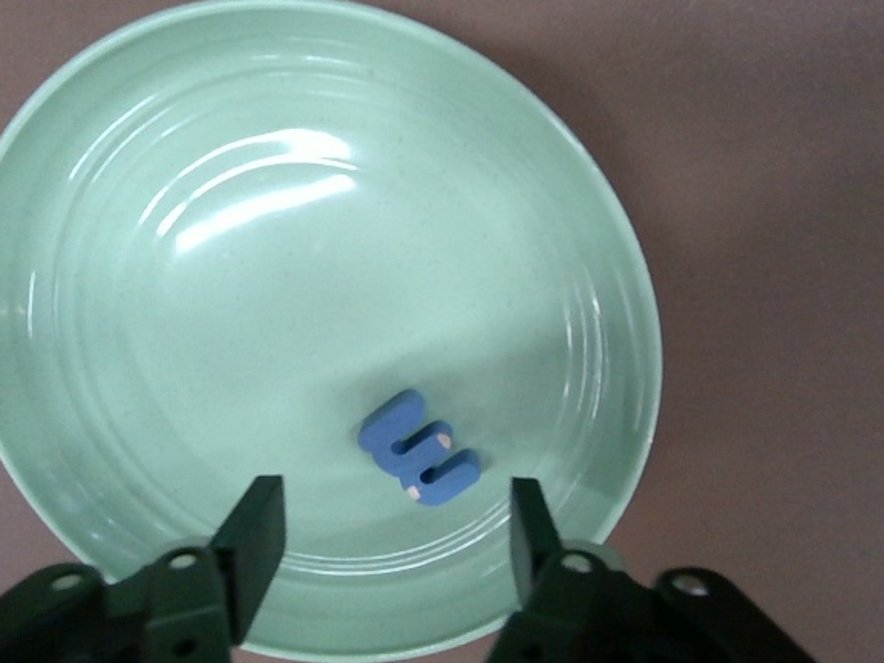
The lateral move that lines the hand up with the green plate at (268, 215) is 1.5 inches left.
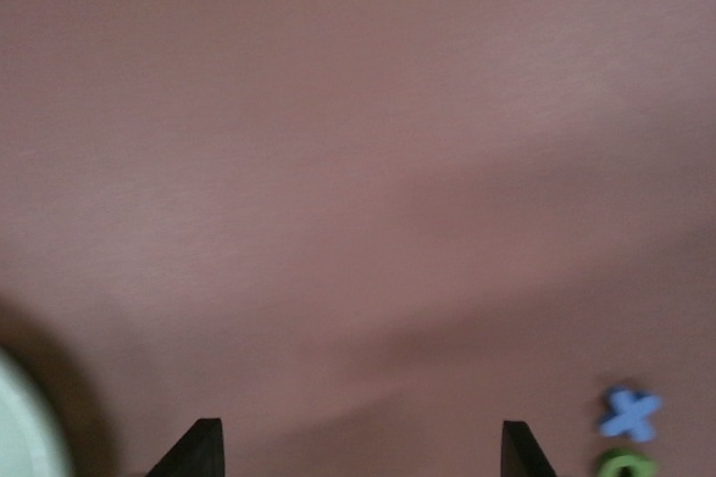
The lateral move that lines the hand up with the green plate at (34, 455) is 5.9 inches left.
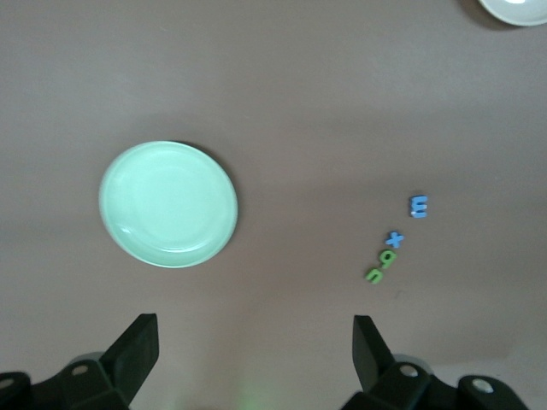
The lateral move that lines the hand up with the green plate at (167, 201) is 6.3 inches left.
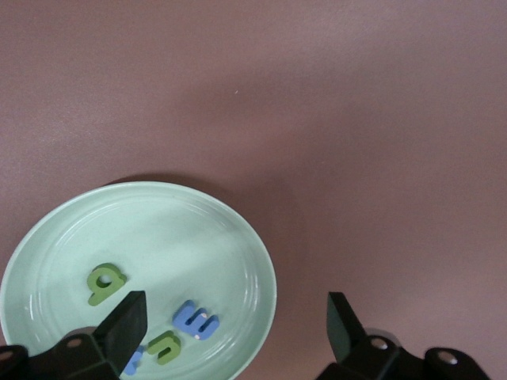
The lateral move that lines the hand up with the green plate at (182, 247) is 2.0 inches left.
